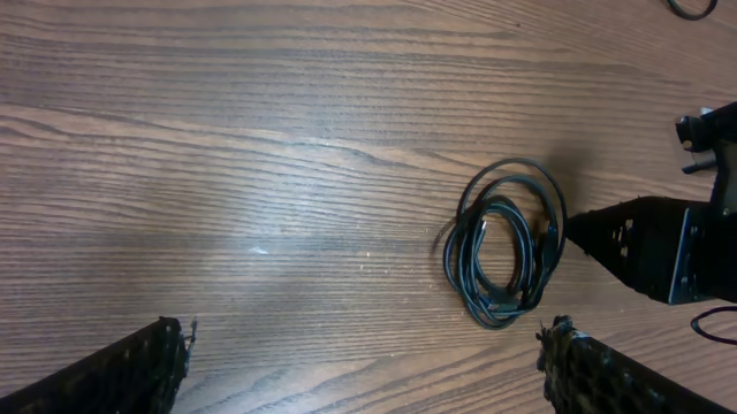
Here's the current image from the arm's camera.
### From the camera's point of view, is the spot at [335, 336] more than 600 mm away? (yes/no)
No

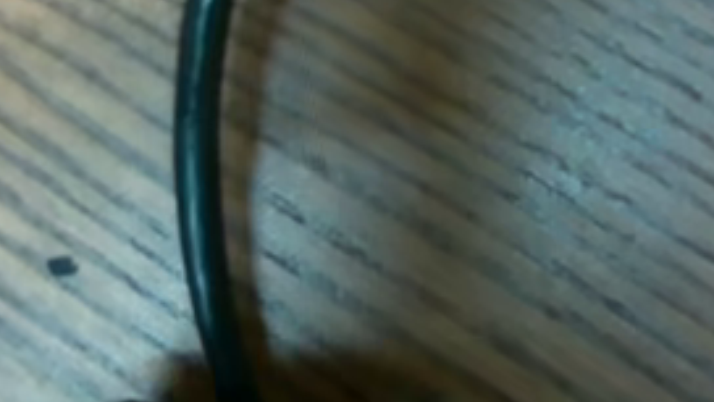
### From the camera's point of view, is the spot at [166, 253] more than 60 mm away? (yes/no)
Yes

